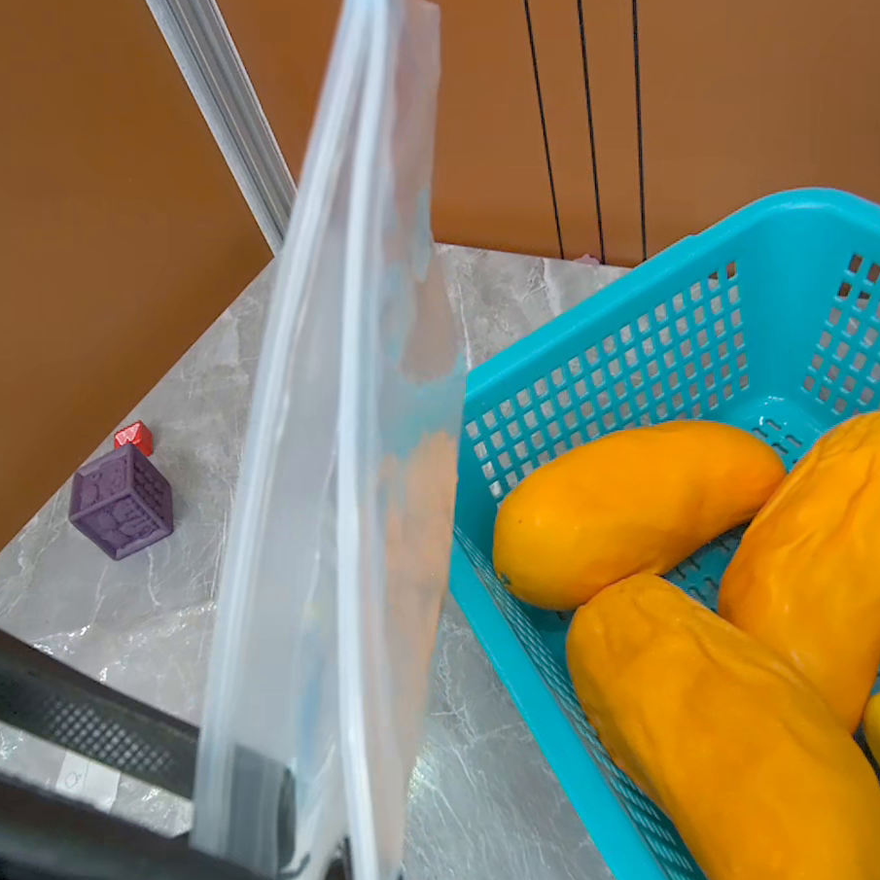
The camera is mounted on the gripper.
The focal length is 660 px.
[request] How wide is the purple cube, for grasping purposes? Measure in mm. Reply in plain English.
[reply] The span of the purple cube from edge to edge is 76 millimetres.
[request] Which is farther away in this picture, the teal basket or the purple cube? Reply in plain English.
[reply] Of the teal basket and the purple cube, the more remote from the camera is the purple cube.
